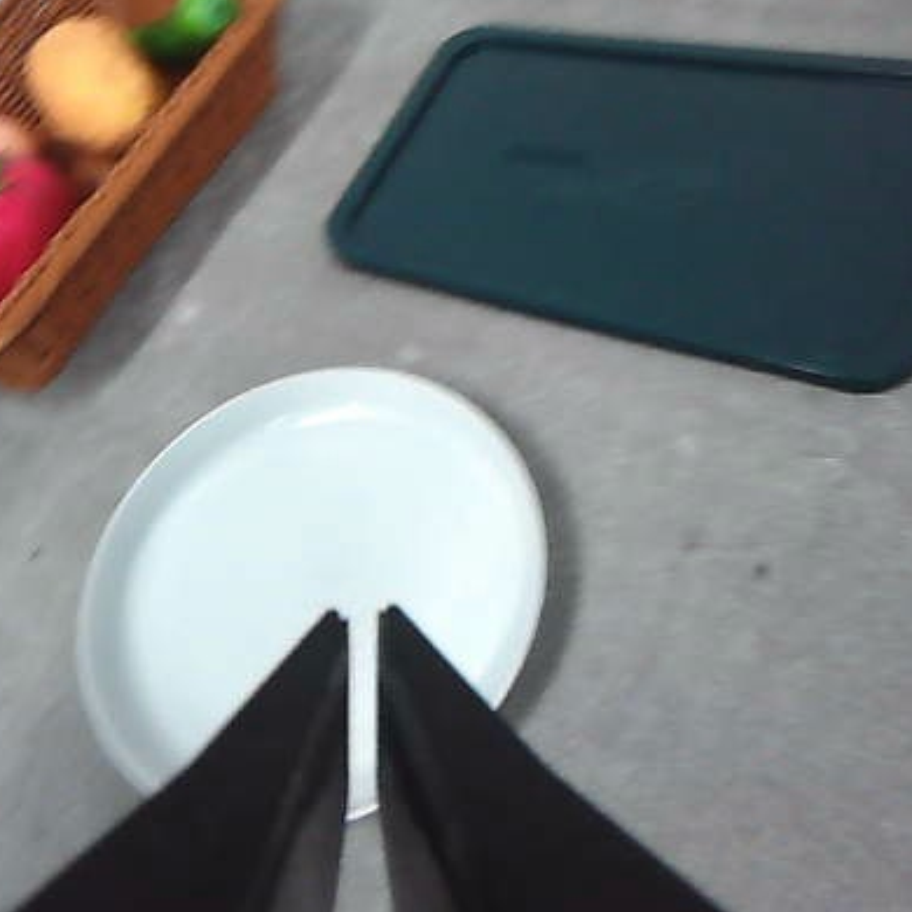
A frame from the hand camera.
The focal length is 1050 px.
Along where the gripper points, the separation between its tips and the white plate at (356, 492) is 27.9 cm.
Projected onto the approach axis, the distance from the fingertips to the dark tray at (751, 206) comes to 33.1 cm.
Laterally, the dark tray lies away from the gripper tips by 16.3 cm to the right.
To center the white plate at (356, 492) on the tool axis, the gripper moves 0.1 cm to the left and 12.1 cm down.
